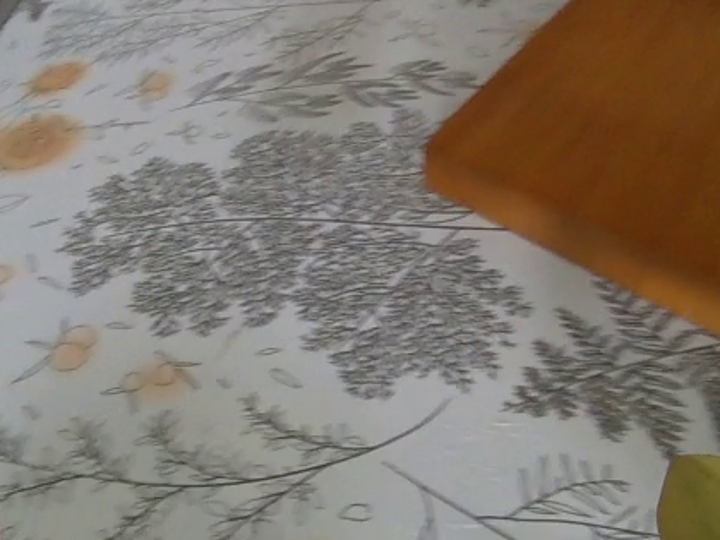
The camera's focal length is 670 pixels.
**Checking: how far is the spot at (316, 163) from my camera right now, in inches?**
8.7 in

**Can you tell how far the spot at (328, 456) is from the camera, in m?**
0.161 m

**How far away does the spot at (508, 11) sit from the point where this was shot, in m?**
0.262 m

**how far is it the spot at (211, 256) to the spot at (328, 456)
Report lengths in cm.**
7.3 cm

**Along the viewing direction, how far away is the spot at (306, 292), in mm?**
190 mm

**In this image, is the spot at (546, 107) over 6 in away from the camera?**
Yes

